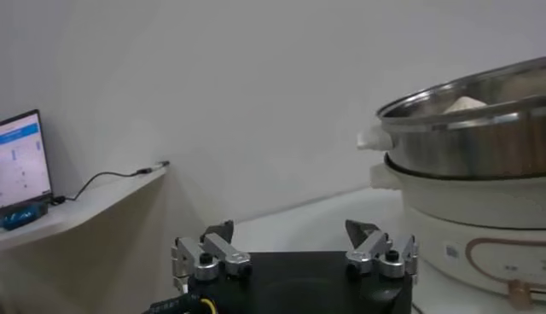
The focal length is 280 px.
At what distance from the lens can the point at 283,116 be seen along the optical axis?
70.4 cm

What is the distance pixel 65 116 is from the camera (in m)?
0.749

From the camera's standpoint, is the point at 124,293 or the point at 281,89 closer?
the point at 281,89

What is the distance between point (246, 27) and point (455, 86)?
1.508 feet

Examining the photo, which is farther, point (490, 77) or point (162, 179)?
point (162, 179)

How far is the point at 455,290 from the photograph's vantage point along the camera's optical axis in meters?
0.334

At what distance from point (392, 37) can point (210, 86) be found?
44.7 centimetres

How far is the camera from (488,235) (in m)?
0.289

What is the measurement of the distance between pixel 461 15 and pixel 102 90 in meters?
0.885

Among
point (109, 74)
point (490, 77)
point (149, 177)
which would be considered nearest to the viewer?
point (490, 77)

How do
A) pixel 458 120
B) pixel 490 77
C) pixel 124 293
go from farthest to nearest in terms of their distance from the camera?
pixel 124 293, pixel 490 77, pixel 458 120

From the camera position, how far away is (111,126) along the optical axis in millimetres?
745

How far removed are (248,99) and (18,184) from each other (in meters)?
0.652

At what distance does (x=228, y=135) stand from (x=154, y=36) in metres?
0.299

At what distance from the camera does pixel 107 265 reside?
843mm

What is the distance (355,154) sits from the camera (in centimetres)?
71.3

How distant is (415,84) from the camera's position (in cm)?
66.1

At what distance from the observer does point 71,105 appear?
29.13 inches

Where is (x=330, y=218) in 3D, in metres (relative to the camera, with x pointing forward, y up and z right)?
(0.625, -0.132, 0.122)

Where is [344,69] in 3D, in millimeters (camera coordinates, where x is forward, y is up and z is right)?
(667, 214, 163)

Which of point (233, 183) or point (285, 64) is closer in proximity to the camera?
point (285, 64)

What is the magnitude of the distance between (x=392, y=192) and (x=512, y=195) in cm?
39.2

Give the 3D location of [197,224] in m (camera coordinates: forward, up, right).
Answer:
(0.791, -0.184, -0.221)
